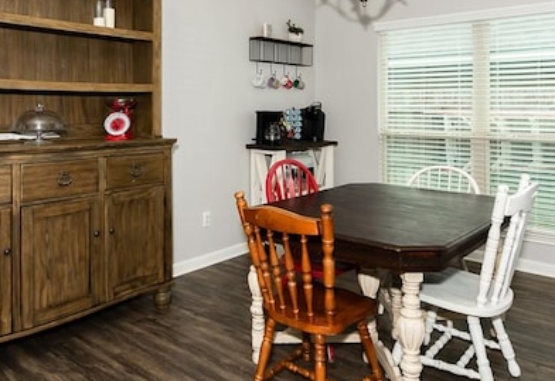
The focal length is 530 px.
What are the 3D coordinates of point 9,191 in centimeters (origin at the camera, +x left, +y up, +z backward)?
(124, 0, -249)

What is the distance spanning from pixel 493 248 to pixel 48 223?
2045 millimetres

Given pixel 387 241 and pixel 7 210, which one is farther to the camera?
pixel 7 210

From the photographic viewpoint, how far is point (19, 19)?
2577mm

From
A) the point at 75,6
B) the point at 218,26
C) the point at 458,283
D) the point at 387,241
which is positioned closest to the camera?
the point at 387,241

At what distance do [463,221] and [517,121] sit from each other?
2036mm

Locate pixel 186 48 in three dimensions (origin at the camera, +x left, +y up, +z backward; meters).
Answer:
(0.65, 1.02, -3.78)

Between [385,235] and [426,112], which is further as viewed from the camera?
[426,112]

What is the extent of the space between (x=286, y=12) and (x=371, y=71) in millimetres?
914

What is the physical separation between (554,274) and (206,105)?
280 cm

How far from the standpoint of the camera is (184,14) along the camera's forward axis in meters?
3.74

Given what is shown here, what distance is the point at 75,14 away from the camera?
3.15 m

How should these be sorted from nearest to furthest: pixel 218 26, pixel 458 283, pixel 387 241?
pixel 387 241 → pixel 458 283 → pixel 218 26

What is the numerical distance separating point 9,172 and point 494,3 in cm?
348

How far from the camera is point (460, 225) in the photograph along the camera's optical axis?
2210 mm

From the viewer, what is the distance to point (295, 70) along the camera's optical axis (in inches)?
188

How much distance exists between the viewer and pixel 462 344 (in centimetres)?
277

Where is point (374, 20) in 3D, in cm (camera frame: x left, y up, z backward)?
(-85, 149, -456)

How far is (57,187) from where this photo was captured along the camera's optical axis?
2686 millimetres

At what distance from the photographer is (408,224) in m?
2.22

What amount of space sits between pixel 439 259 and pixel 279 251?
2195 millimetres

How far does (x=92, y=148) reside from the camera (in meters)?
2.81

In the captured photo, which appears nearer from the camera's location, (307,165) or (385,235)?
(385,235)
